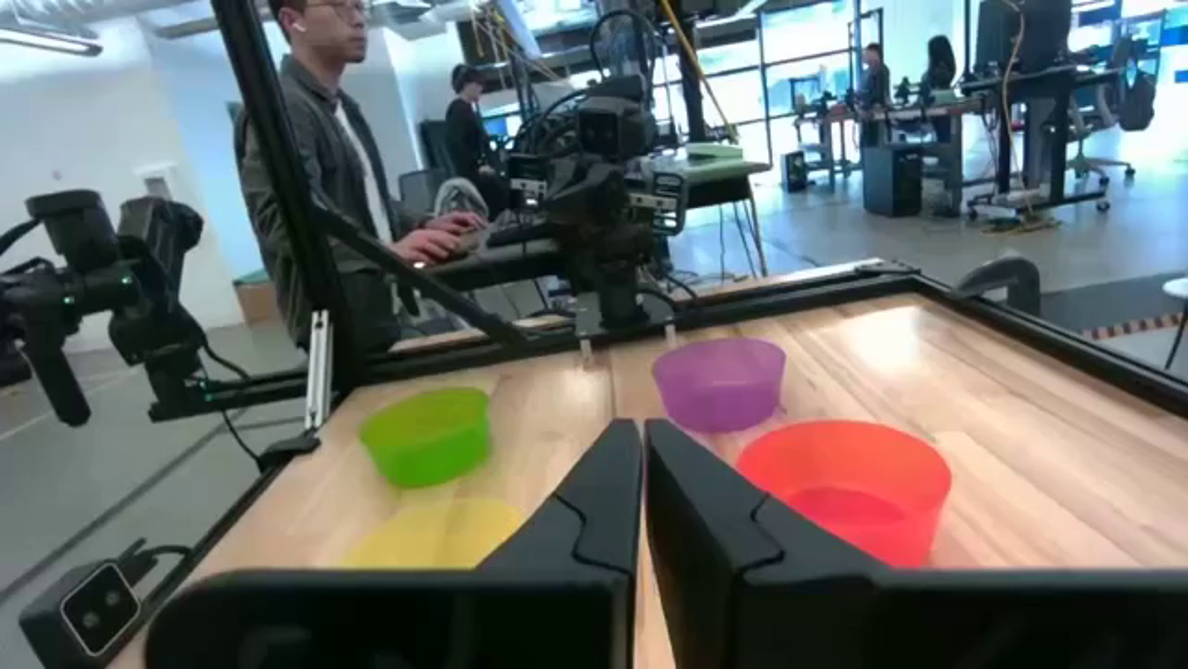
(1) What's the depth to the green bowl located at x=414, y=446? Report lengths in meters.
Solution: Seen from the camera, the green bowl located at x=414, y=446 lies at a depth of 0.499 metres.
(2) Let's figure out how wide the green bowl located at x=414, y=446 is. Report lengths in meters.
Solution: The green bowl located at x=414, y=446 is roughly 0.100 metres across.
